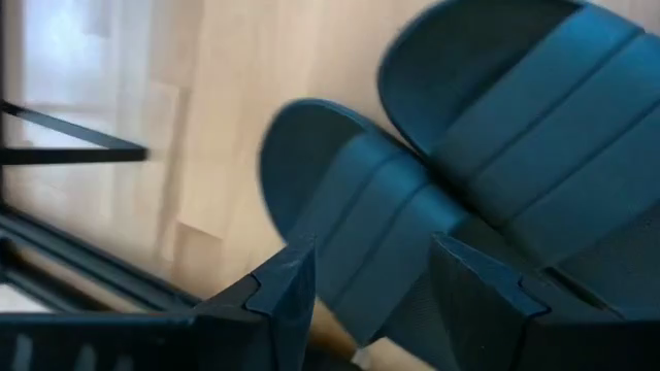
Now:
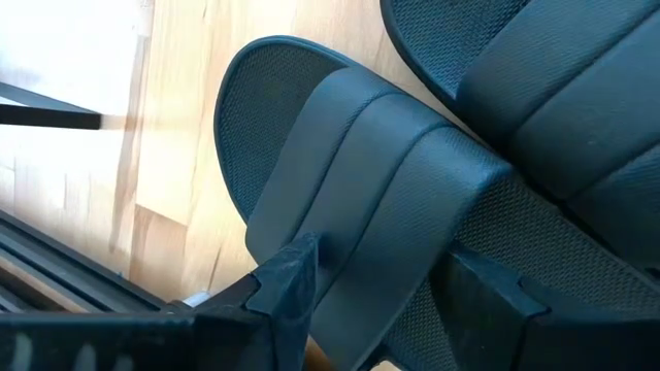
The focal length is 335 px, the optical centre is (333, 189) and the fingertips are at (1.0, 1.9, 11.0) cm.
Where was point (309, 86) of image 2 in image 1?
[337, 140]
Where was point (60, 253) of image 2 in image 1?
[110, 261]
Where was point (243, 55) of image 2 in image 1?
[284, 112]
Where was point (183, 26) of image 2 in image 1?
[219, 83]
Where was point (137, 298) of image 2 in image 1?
[181, 298]
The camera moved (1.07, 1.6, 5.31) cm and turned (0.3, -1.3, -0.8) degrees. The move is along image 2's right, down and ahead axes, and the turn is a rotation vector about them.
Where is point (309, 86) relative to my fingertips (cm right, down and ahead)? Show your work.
In image 1: (337, 140)
Lens distortion: small
Without the rotation = (337, 140) rotated by (-0.3, 1.3, 0.8) degrees = (345, 142)
Disparity in y = 142 - 86 = 56 px
Pixels from centre = 142 - 189 = -47 px
Depth = (focal length * move down - pixels from centre * move ahead) / disparity = (335 * 1.6 - (-47) * 5.31) / 56 = (536 - (-249.57)) / 56 = 785.57 / 56 = 14.0 cm
Right of the camera = (x - centre x) * depth / focal length = (309 - 333) * 14.0 / 335 = -1.0 cm
Down from the camera = (y - centre y) * depth / focal length = (86 - 189) * 14.0 / 335 = -4.3 cm
Offset = (right, down, depth) - fingertips = (-1.0, -4.3, 14.0) - (1.0, 1.9, 11.0) = (-2.0, -6.2, 3.0) cm
Is that point where the fingertips would close? no
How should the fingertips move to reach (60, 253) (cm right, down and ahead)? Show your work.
In image 1: (110, 261)
Lens distortion: small
Without the rotation = (110, 261) rotated by (-0.3, 1.3, 0.8) degrees = (120, 259)
Disparity in x = 120 - 60 = 60 px
Pixels from centre = 120 - 333 = -213 px
Depth = (focal length * move right - pixels from centre * move ahead) / disparity = (335 * 1.07 - (-213) * 5.31) / 60 = (358.45 - (-1131.03)) / 60 = 1489.48 / 60 = 24.8 cm
Right of the camera: about -20.5 cm
Down from the camera: about 4.8 cm
Offset = (right, down, depth) - fingertips = (-20.5, 4.8, 24.8) - (1.0, 1.9, 11.0) = (-21.5, 2.9, 13.8) cm
Is that point where the fingertips would close? no
